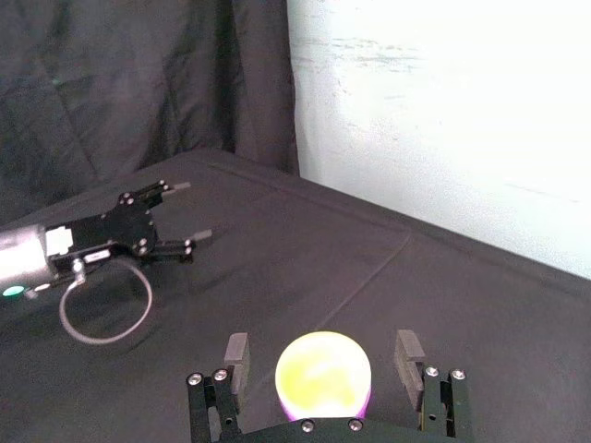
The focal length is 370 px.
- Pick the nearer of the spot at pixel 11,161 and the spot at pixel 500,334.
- the spot at pixel 500,334
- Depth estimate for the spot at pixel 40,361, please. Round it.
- 39 cm
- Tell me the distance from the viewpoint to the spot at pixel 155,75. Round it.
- 74 cm
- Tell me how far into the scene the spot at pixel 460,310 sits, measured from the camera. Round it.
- 39 cm
